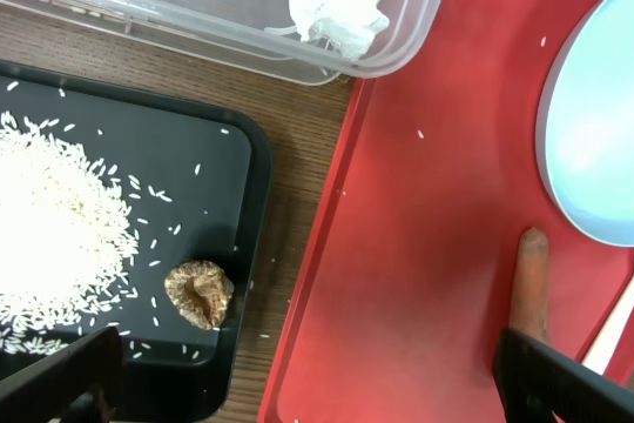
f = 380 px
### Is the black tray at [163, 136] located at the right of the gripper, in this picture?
Nope.

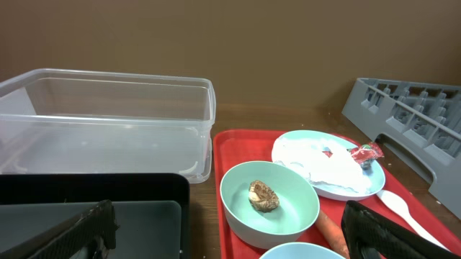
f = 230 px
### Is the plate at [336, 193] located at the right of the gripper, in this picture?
Yep.

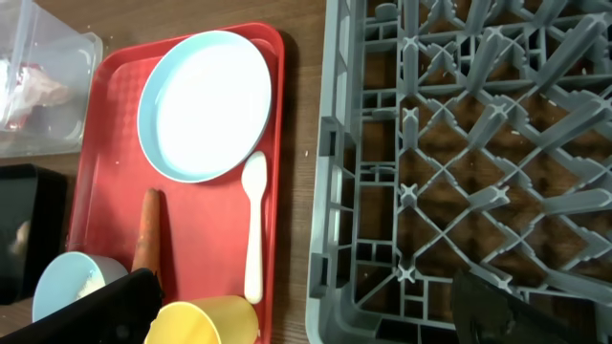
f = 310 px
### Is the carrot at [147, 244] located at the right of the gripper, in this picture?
Nope.

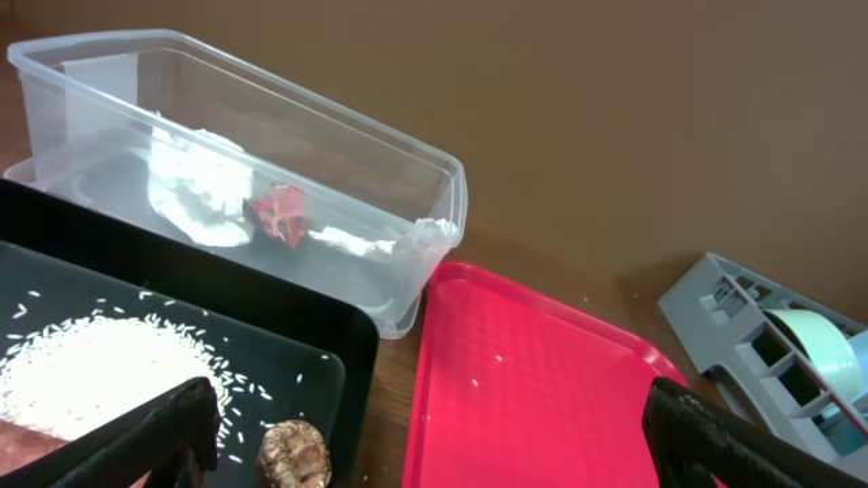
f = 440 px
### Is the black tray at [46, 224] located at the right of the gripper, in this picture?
Nope.

